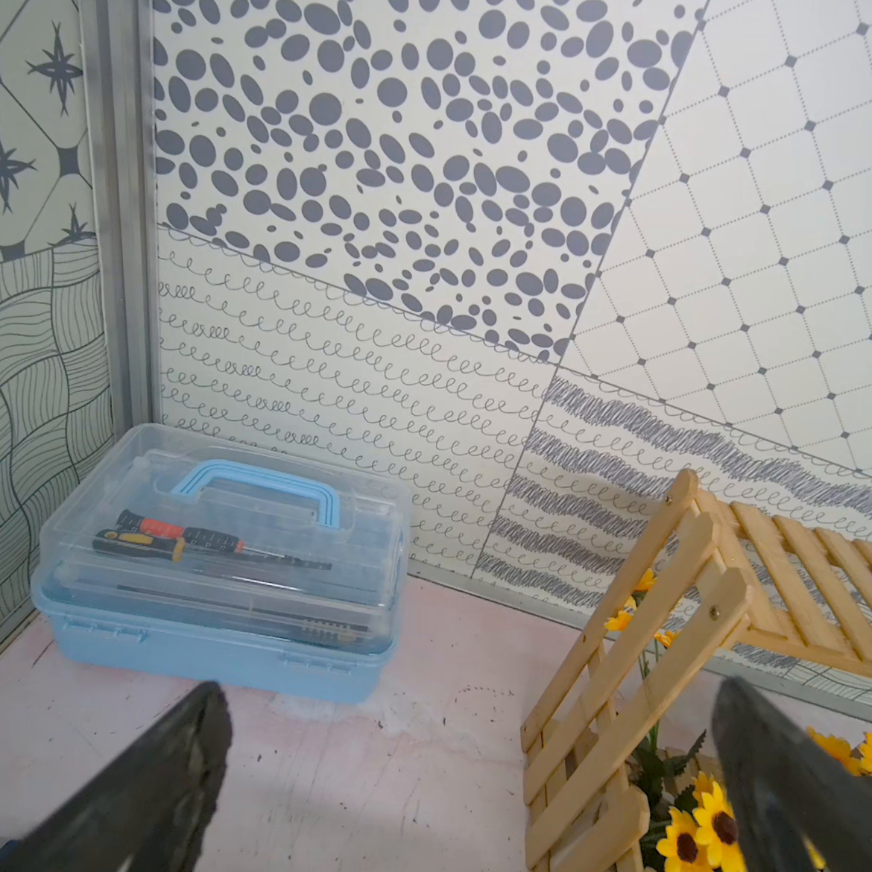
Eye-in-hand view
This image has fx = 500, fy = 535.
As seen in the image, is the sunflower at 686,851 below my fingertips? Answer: Yes.
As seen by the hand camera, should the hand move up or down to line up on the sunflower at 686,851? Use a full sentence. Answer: In the camera picture, the vertical way to aim at the sunflower at 686,851 is down.
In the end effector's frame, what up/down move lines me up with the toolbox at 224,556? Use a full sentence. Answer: For the arm to point straight at the toolbox at 224,556, its up/down shift in the gripper frame is 0.180 meters down.
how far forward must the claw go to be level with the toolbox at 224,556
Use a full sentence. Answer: Ignoring sideways offset, the toolbox at 224,556 is ahead of the fingertips along the gripper's axis by 0.251 meters.
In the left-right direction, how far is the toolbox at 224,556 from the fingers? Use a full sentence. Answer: The left/right displacement of the toolbox at 224,556 relative to the tool tip is 0.197 meters to the left.
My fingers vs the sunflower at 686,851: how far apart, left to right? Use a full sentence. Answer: The left/right displacement of the sunflower at 686,851 relative to the tool tip is 0.133 meters to the right.
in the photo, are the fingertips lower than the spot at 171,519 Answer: Yes.
